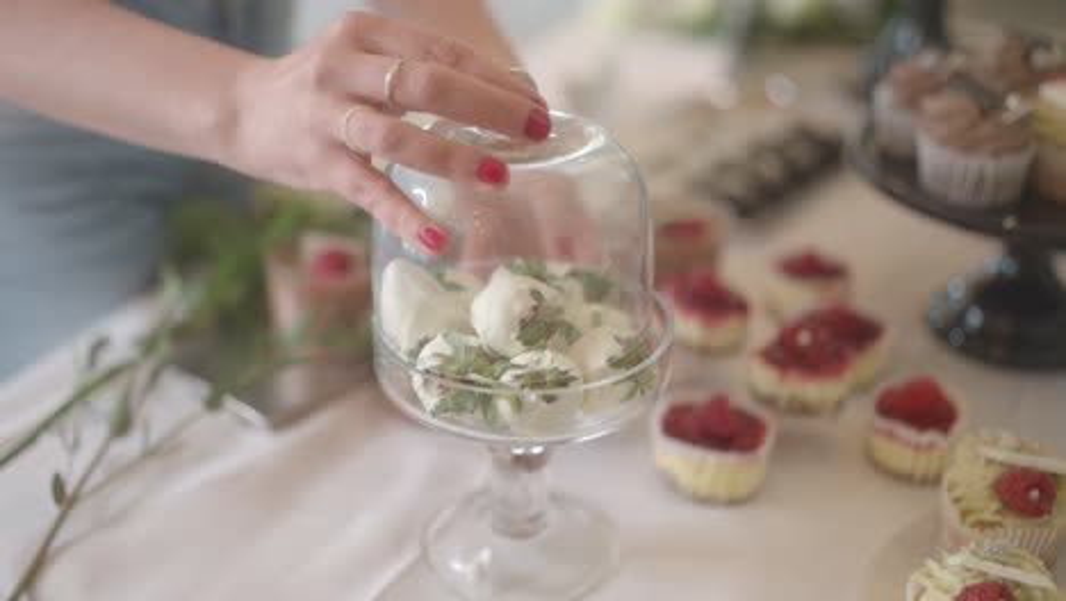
### Along the viewing direction, how far away is the white cupcake liner at [714, 463]? Roughly is fine.
Roughly 843 millimetres

### Which of the point at [452, 306] and the point at [187, 171] is at the greater distance from the camera?
The point at [187, 171]

### What's the distance to the point at [1014, 51] from the camera position? Roughly is fine.
Roughly 969 millimetres

### Distance of the point at [156, 488] from the lens? Roughly is fine.
Roughly 860 millimetres

